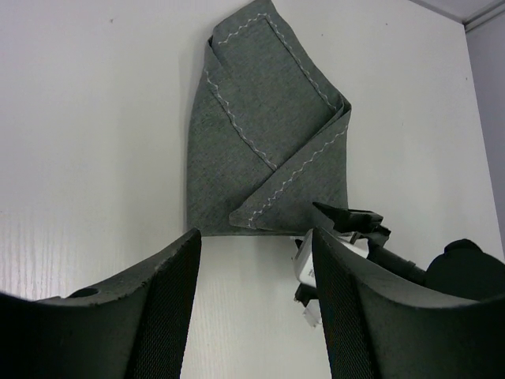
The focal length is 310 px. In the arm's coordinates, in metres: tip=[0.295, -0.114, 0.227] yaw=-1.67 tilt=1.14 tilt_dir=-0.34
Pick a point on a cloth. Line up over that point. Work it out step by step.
Cloth: pixel (267, 141)
Where the gripper would land: (163, 244)
Offset right in the image ≈ 0.125 m
Offset up in the image ≈ 0.137 m
Image right, in the arm's axes = (cos(yaw), sin(yaw)) = (cos(-1.67), sin(-1.67)) = (-0.099, -0.995)
Image up, in the arm's axes = (-sin(yaw), cos(yaw)) = (0.995, -0.099)
Move = offset right × image right + offset up × image up = 0.125 × (-0.099, -0.995) + 0.137 × (0.995, -0.099) = (0.124, -0.138) m
Target = tip + move = (0.295, -0.114) + (0.124, -0.138) = (0.419, -0.252) m
Distance to move = √(0.124² + (-0.138)²) = 0.186 m
Lined up before the move (within 0.02 m)? 0.186 ≥ 0.02, so no
